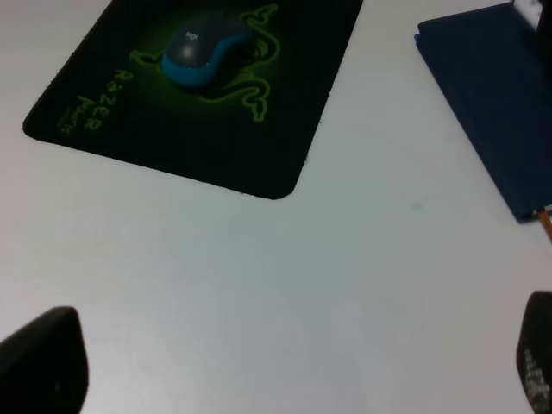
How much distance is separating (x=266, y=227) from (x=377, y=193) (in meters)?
0.091

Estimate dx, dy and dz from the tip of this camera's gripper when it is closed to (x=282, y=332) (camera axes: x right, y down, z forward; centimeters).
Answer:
(-0.2, 5.2, 23.0)

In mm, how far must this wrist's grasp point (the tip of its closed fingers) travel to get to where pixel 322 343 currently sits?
234

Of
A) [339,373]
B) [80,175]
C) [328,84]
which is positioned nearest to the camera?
[339,373]

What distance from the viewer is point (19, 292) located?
379 mm

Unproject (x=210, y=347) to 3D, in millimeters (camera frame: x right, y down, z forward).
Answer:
(-47, 92, 351)

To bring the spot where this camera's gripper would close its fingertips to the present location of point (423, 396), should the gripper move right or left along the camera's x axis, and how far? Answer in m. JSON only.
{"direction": "right", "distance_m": 0.086}

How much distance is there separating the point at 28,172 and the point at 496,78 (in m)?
0.399

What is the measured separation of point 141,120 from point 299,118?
137 millimetres

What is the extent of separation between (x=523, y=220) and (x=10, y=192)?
1.306 ft

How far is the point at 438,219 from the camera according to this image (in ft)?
1.291

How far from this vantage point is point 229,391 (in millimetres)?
336

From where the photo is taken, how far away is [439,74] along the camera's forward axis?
1.507 ft

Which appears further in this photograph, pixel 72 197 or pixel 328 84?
pixel 328 84

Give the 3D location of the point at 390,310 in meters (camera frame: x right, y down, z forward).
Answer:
(0.075, 0.069, 0.359)

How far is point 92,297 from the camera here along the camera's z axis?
1.227 ft

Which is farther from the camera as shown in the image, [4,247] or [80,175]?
[80,175]

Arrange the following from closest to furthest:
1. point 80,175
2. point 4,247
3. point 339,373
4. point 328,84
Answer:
point 339,373 < point 4,247 < point 80,175 < point 328,84

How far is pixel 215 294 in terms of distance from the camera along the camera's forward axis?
370 millimetres

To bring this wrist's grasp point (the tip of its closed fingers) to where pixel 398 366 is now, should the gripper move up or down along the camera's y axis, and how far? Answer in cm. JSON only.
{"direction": "down", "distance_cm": 7.1}

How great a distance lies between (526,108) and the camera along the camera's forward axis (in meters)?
0.429

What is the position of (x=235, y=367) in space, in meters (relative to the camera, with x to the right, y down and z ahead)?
(-0.030, 0.103, 0.343)

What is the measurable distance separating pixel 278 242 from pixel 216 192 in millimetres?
67

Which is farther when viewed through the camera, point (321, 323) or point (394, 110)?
point (394, 110)

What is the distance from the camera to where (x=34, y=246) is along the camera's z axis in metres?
0.398

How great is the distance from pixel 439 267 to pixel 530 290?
0.062m

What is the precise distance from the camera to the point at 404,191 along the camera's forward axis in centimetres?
40.7
